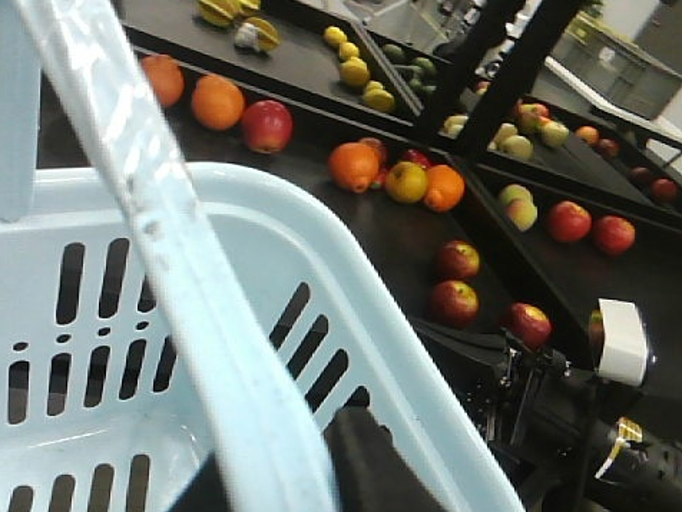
Prompt: Switching sharp focus from the handle to the red apple, should the focus distance move nearer or farther?
Response: Farther

Prompt: In a top-to-bottom list of what's in the photo, would the red apple be placed after the orange at (x=219, y=102)?
Response: Yes

Prompt: If the gripper were lined up over the orange at (x=219, y=102) but meant to reach the red apple, which way should it shift in the image, left or right?
Response: Right

Prompt: Looking through the camera, which side of the orange at (x=219, y=102) does the red apple not sit on, right or left?
Response: Left

Prompt: If the handle is ranked as less distant from the camera than the orange at (x=219, y=102), is that ranking wrong or correct?
Response: Correct

